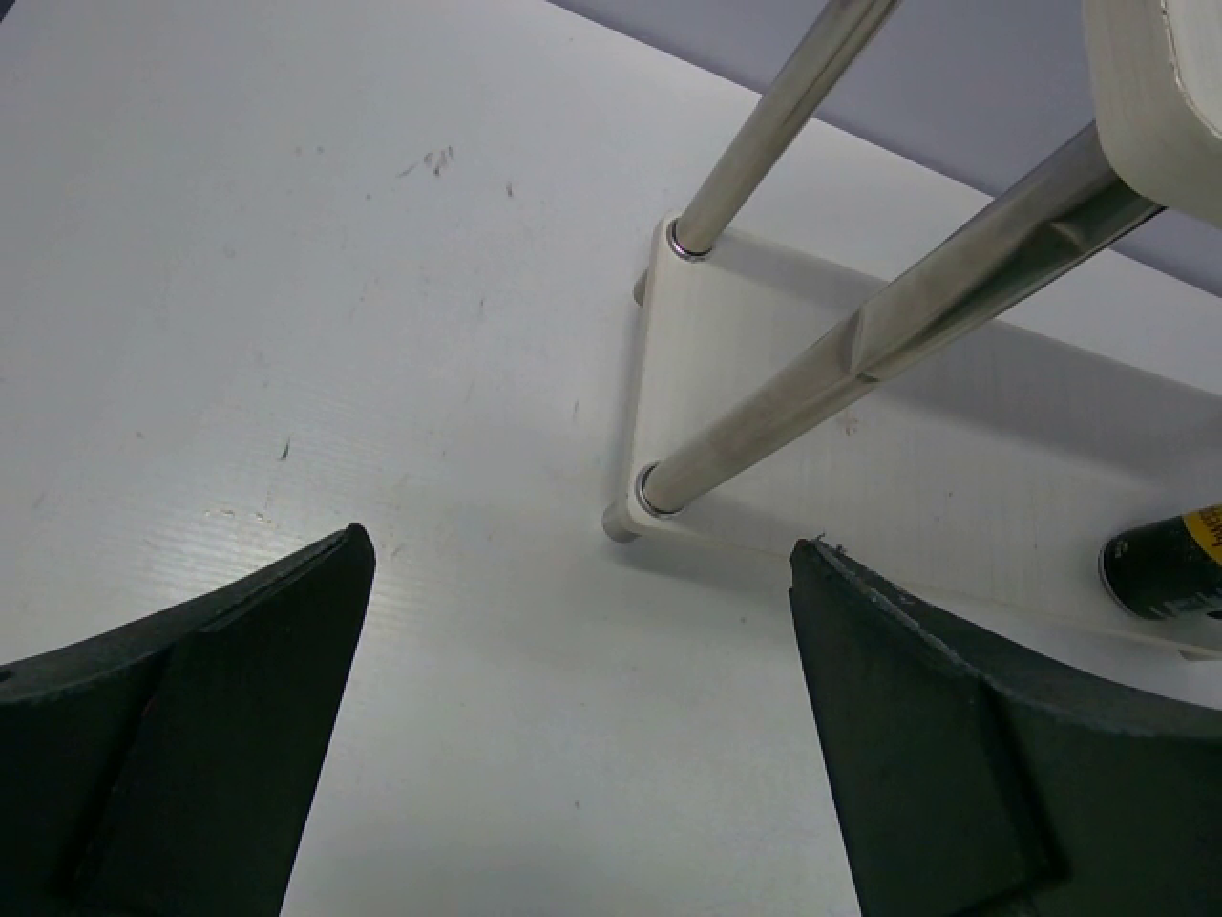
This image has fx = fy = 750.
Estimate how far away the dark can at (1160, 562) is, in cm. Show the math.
Physical size ≈ 5.9 cm
Edge pixels: (1160, 522), (1160, 619)
Apparent size = 619 - 522 = 97 px
Distance from the camera = focal length * physical size / apparent size = 750 * 5.9 / 97 = 45.6 cm
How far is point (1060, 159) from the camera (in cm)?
16.2
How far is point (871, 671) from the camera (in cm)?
10.3
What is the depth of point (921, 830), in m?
0.087
